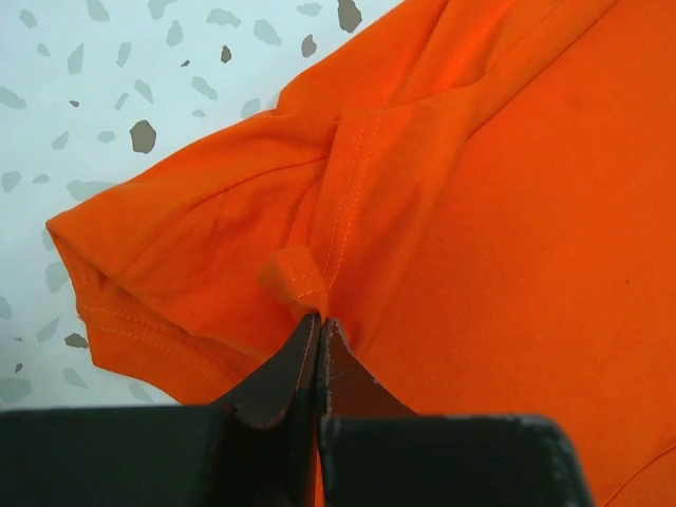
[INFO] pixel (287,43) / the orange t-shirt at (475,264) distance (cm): 17
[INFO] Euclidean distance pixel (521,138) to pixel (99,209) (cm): 24
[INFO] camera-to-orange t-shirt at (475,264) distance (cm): 23
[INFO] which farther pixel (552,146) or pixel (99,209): pixel (552,146)
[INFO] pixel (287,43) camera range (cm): 24
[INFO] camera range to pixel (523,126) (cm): 24
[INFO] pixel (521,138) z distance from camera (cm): 24
